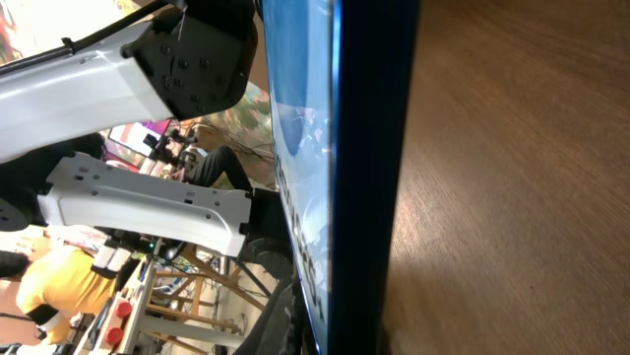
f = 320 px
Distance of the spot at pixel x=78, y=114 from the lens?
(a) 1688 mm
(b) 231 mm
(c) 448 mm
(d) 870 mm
(b)
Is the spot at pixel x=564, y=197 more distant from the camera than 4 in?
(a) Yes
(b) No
(a)
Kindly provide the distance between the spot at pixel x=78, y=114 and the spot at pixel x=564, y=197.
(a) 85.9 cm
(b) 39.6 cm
(b)
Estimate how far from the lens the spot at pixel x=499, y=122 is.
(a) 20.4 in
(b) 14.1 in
(b)
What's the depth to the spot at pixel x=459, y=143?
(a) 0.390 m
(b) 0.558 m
(a)
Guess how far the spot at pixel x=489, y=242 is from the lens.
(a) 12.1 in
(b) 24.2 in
(a)
